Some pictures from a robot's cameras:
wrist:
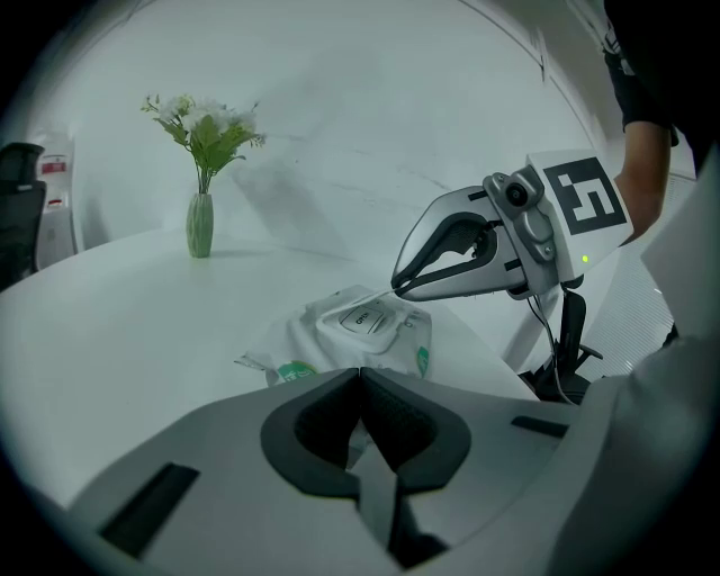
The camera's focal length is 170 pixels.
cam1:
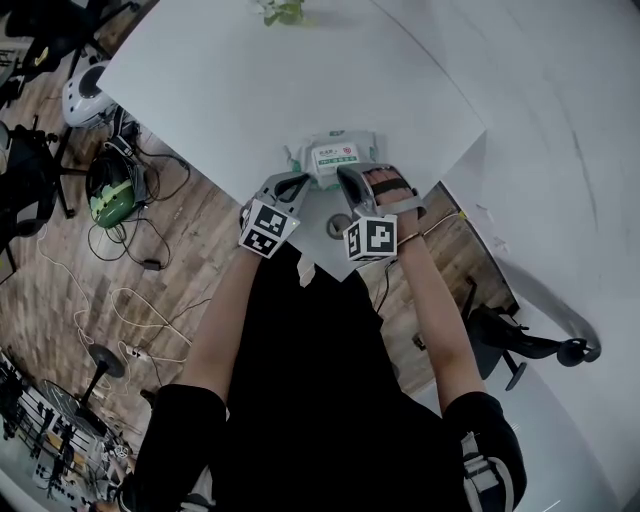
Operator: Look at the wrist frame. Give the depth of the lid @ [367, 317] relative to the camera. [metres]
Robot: 0.165 m.
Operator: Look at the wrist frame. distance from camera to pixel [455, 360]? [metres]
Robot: 0.213 m.
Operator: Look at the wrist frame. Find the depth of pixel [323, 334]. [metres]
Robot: 0.138 m.
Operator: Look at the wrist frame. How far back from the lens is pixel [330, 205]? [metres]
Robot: 0.470 m.
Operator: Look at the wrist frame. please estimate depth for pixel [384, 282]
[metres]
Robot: 0.436 m.
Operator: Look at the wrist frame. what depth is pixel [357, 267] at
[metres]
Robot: 0.496 m.
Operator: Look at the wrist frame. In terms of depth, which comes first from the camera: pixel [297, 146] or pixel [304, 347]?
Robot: Pixel [304, 347].
